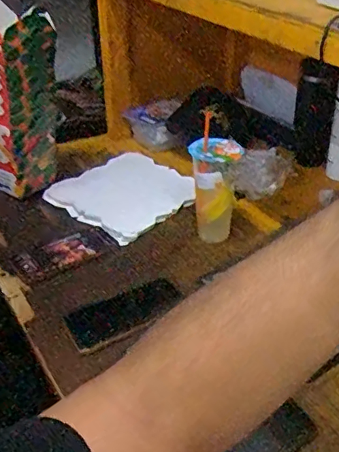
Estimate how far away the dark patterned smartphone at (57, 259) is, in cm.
82.8
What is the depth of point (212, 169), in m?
0.830
